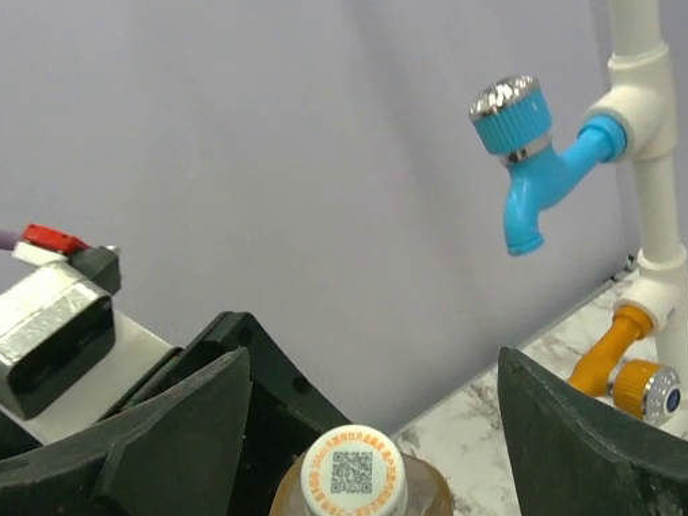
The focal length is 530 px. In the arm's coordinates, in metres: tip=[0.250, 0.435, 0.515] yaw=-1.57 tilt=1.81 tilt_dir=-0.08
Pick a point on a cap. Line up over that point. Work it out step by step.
Cap: at (354, 486)
Where the gripper would land: (430, 480)
Error right in the image ≈ -0.011 m
Error up in the image ≈ -0.024 m
Image right, in the arm's axes = (cos(yaw), sin(yaw)) = (cos(-1.57), sin(-1.57)) = (0.001, -1.000)
Image up, in the arm's axes = (-sin(yaw), cos(yaw)) = (1.000, 0.001)
Move = error right × image right + error up × image up = -0.011 × (0.001, -1.000) + (-0.024) × (1.000, 0.001) = (-0.024, 0.011) m
Goal = tip + move = (0.250, 0.435) + (-0.024, 0.011) = (0.226, 0.446) m
Length of the move = √((-0.024)² + 0.011²) = 0.026 m
Lined up to begin with (within 0.02 m)? 0.026 ≥ 0.02, so no
